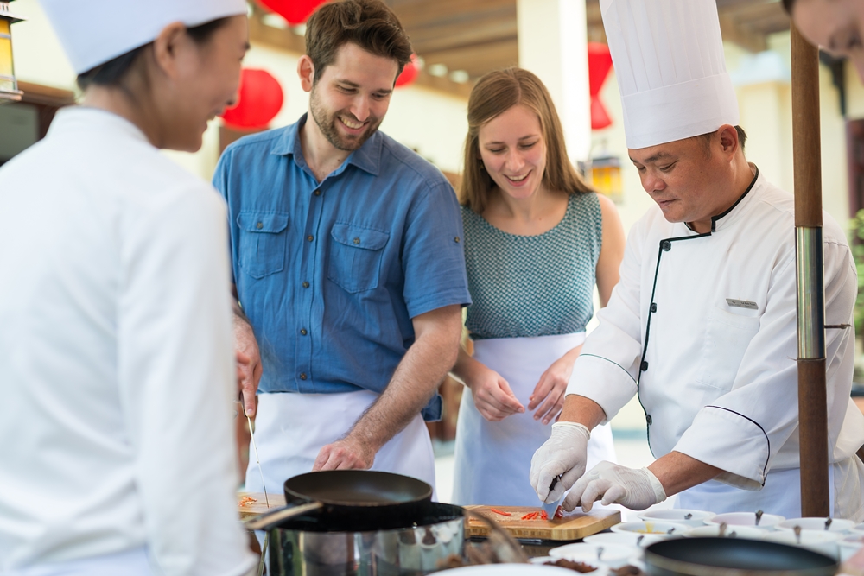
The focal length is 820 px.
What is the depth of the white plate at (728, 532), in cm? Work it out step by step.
Opposite edges: (689, 530), (769, 532)
Physical span ≈ 12.8 cm
Span in pixels = √((769 - 689)² + (532 - 530)²) = 80 px
Distance from the camera = focal length × physical span / span in pixels = 820 × 12.8 / 80 = 131.2 cm
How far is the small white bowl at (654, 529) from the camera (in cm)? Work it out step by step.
Opposite edges: (611, 526), (688, 529)
Physical span ≈ 13.4 cm
Span in pixels = √((688 - 611)² + (529 - 526)²) = 77 px
Distance from the camera = focal length × physical span / span in pixels = 820 × 13.4 / 77 = 142.7 cm
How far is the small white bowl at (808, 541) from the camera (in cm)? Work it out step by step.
Opposite edges: (766, 535), (839, 556)
Physical span ≈ 11.9 cm
Span in pixels = √((839 - 766)² + (556 - 535)²) = 76 px
Distance from the camera = focal length × physical span / span in pixels = 820 × 11.9 / 76 = 128.4 cm
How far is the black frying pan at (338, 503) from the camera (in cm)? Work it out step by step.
Opposite edges: (262, 514), (423, 516)
Physical span ≈ 26.0 cm
Span in pixels = √((423 - 262)² + (516 - 514)²) = 161 px
Distance from the camera = focal length × physical span / span in pixels = 820 × 26.0 / 161 = 132.4 cm
